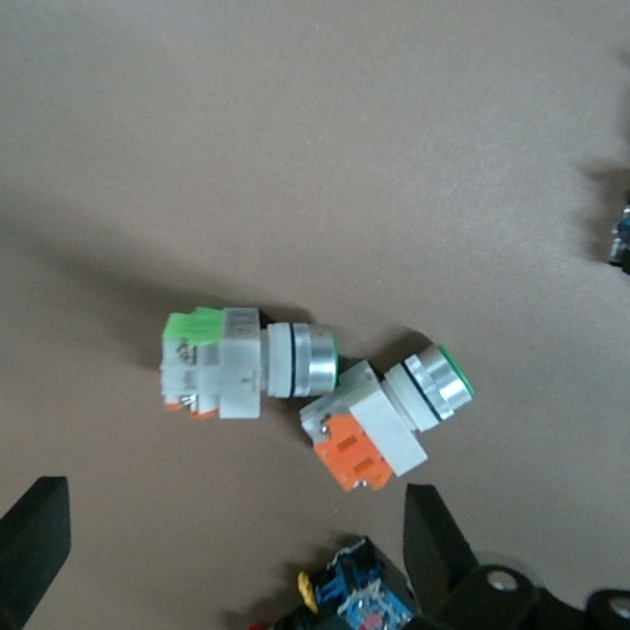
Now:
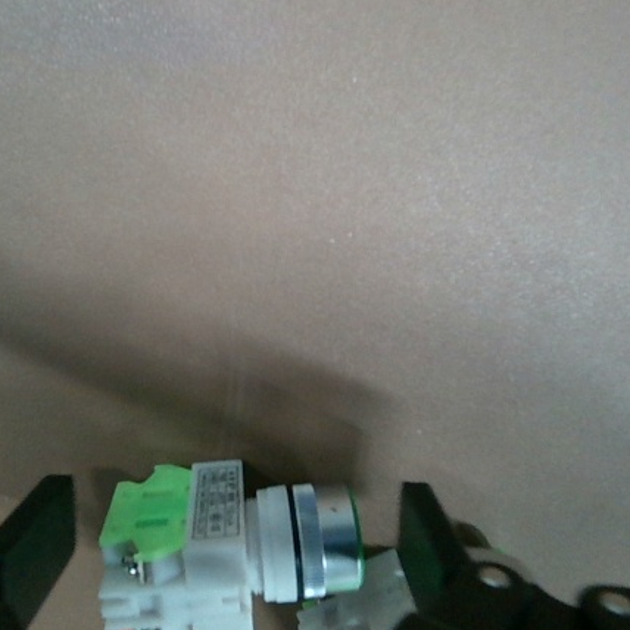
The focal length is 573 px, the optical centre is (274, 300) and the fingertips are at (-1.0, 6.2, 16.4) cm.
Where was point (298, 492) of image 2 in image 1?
[297, 327]
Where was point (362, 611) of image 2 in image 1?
[342, 396]
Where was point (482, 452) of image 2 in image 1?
[423, 298]
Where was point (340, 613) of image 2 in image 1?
[328, 401]
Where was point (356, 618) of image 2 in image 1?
[338, 401]
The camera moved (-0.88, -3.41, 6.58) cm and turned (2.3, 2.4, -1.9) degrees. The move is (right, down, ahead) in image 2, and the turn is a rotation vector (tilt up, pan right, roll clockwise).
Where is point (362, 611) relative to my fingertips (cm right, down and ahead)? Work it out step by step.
Same point in image 1: (342, 396)
Lens distortion: small
Corrected for the turn = (342, 396) rotated by (-2.3, -2.4, 1.9) degrees = (315, 421)
Parallax in y = 421 - 611 = -190 px
Pixels from centre = 421 - 300 = 121 px
Depth = (focal length × move down - pixels from centre × move ahead) / parallax = (573 × (-3.41) - 121 × 6.58) / (-190) = (-1953.93 - 796.18) / (-190) = -2750.11 / (-190) = 14.5 cm
Right of the camera = (x - centre x) × depth / focal length = (362 - 274) × 14.5 / 573 = 2.2 cm
Down from the camera = (y - centre y) × depth / focal length = (611 - 300) × 14.5 / 573 = 7.9 cm
From the fingertips = (right, down, depth) - fingertips = (2.2, 7.9, 14.5) - (-1.0, 6.2, 16.4) = (3.2, 1.7, -1.9) cm
Between the fingers? maybe
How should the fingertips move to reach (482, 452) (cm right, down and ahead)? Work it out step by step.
Same point in image 1: (423, 298)
Lens distortion: small
Corrected for the turn = (423, 298) rotated by (-2.3, -2.4, 1.9) degrees = (397, 325)
Parallax in y = 325 - 452 = -127 px
Pixels from centre = 325 - 300 = 25 px
Depth = (focal length × move down - pixels from centre × move ahead) / parallax = (573 × (-3.41) - 25 × 6.58) / (-127) = (-1953.93 - 164.5) / (-127) = -2118.43 / (-127) = 16.7 cm
Right of the camera = (x - centre x) × depth / focal length = (482 - 274) × 16.7 / 573 = 6.1 cm
Down from the camera = (y - centre y) × depth / focal length = (452 - 300) × 16.7 / 573 = 4.4 cm
From the fingertips = (right, down, depth) - fingertips = (6.1, 4.4, 16.7) - (-1.0, 6.2, 16.4) = (7.1, -1.8, 0.3) cm
Between the fingers? no
